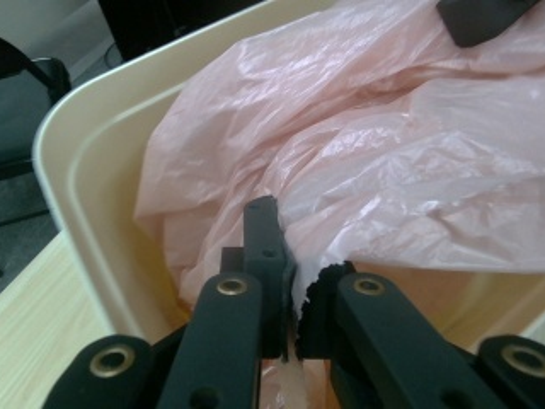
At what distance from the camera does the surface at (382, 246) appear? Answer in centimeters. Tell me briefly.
The estimated depth of the surface at (382, 246) from the camera is 8.9cm.
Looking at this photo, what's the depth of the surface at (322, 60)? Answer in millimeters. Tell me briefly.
The surface at (322, 60) is at a depth of 146mm.
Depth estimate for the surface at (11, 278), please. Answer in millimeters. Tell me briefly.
The camera sees the surface at (11, 278) at a depth of 1089mm.
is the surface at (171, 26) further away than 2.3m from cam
No.
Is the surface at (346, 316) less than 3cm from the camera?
No.
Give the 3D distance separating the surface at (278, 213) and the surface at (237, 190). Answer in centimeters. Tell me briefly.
The distance separating the surface at (278, 213) and the surface at (237, 190) is roughly 5.5cm.
